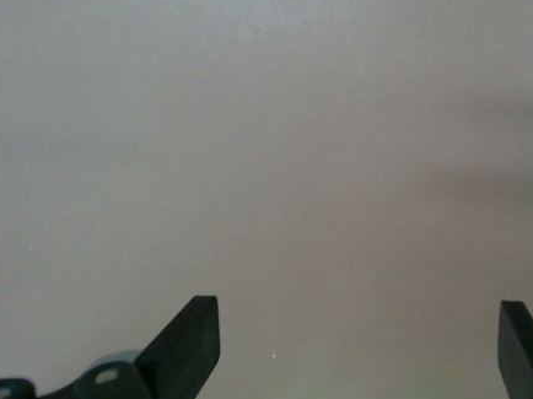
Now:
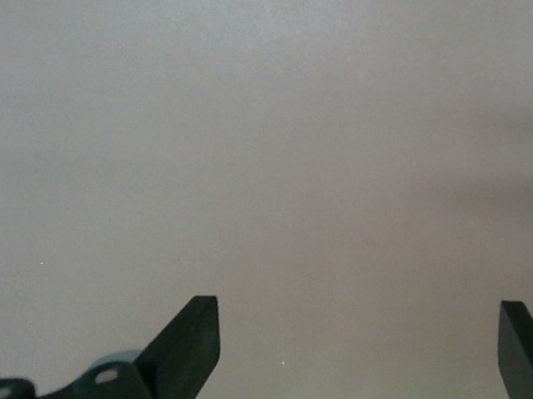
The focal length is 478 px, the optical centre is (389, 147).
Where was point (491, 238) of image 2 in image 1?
[490, 237]
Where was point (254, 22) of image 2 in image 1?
[251, 10]
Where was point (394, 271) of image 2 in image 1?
[390, 268]
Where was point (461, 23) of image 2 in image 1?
[465, 17]
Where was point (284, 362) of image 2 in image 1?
[276, 356]
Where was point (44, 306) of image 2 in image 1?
[33, 294]
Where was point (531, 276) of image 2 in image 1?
[528, 276]
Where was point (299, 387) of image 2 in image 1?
[290, 381]
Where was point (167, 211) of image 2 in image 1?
[159, 202]
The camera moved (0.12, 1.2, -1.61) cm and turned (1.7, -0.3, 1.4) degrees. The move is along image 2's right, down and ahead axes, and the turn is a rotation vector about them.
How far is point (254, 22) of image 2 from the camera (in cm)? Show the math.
In image 1: (251, 10)
Lens distortion: small
With the camera's turn undone = (251, 10) rotated by (-1.7, 0.3, -1.4) degrees = (252, 29)
Shift in y = 29 − 22 = 7 px, too small to triangulate
Depth ≈ 59.9 cm
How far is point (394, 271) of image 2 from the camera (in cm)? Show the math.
In image 1: (390, 268)
Lens distortion: small
With the camera's turn undone = (390, 268) rotated by (-1.7, 0.3, -1.4) degrees = (396, 283)
Shift in y = 283 − 271 = 12 px
Pixels from centre = 283 − 147 = 136 px
Depth = (focal length × move down − pixels from centre × move ahead) / shift = (478 × 1.2 − 136 × (-1.61)) / 12 = (573.6 − (-218.96)) / 12 = 792.56 / 12 = 66.0 cm
